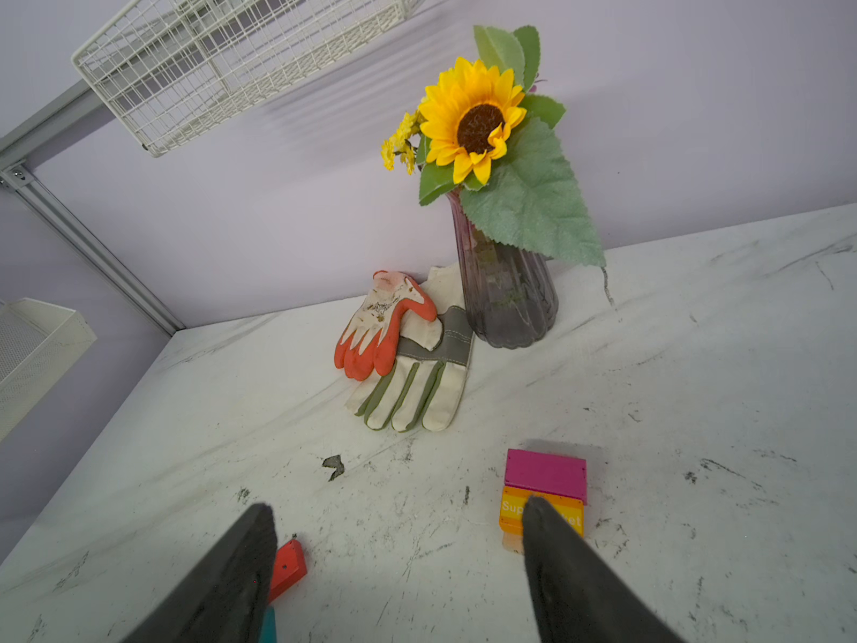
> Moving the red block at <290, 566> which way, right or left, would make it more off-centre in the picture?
Left
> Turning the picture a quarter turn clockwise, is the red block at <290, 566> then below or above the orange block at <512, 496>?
Above
